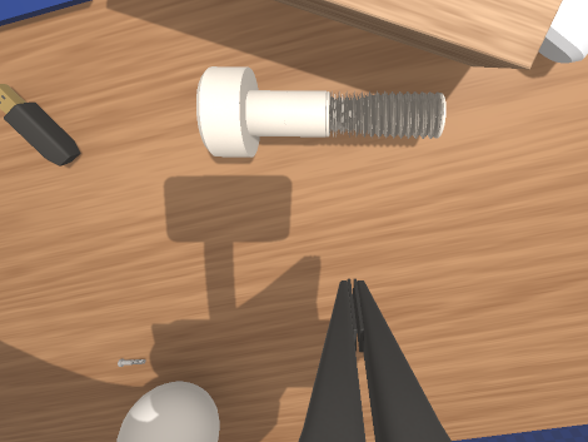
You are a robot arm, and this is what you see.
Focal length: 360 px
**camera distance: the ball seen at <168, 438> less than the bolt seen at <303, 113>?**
no

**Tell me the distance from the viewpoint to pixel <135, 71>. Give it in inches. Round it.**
roughly 7 in

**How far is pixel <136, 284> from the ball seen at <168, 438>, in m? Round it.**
roughly 0.09 m

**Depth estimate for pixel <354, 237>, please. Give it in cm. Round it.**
roughly 20 cm

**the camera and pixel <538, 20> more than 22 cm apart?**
no

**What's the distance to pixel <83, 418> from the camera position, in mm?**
roughly 283 mm

